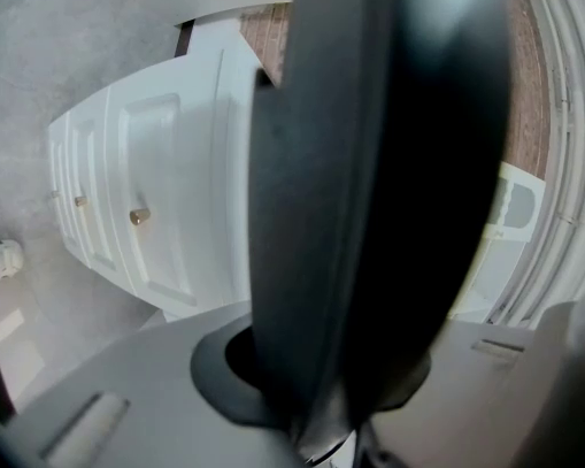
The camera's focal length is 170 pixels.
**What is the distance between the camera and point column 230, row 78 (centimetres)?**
12.3

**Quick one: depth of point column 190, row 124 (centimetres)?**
14.7

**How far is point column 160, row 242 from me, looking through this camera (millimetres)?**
212

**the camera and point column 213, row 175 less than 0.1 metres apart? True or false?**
False.

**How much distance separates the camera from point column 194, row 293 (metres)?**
0.235

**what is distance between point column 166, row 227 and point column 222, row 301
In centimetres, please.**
12.2

